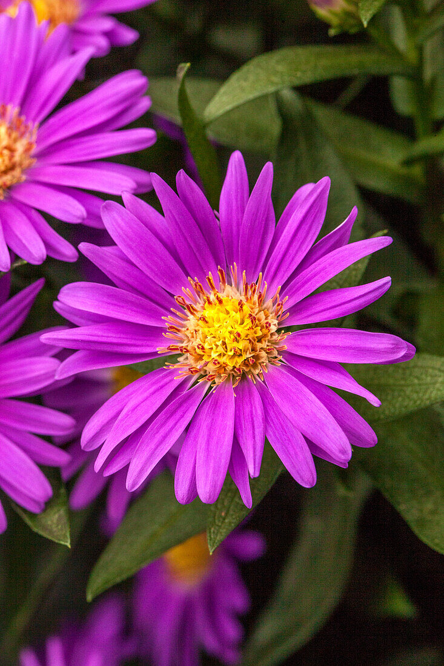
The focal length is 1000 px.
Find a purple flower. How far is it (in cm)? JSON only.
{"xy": [226, 333], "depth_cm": 10.6}
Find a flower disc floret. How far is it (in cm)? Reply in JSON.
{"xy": [226, 330], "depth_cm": 10.6}
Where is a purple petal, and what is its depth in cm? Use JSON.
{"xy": [108, 338], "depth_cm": 9.8}
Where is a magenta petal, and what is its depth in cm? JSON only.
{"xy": [214, 439], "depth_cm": 9.5}
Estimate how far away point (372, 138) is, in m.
0.13
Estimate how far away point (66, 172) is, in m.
0.11
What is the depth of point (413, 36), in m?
0.11
